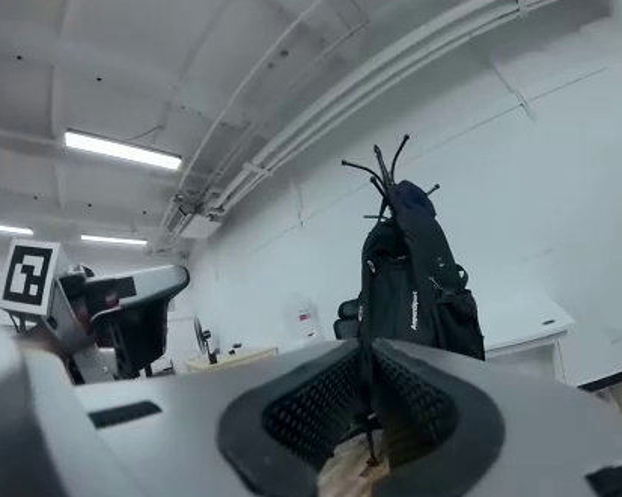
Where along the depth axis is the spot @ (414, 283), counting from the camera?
Around 0.55m
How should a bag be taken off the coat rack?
Lift it gently off its hook, keeping the rack steady
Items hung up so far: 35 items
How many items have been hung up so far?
So far, 35 items have been hung up.
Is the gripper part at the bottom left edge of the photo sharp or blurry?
Blurry
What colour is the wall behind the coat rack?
White
